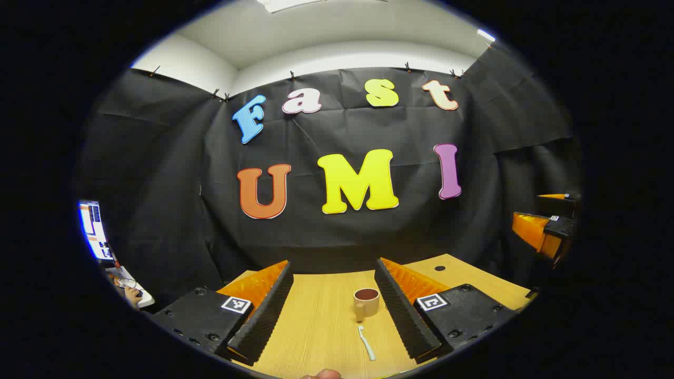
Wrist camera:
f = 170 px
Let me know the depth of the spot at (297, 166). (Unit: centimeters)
83.0 cm, roughly.
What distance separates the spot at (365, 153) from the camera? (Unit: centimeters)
Approximately 82.6 cm.
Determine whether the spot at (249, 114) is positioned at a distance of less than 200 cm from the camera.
yes
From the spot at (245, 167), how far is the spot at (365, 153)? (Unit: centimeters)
My estimate is 65.6 cm.
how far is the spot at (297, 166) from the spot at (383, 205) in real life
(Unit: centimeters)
Approximately 48.6 cm.
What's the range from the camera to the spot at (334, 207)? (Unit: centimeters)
81.4 cm or so.
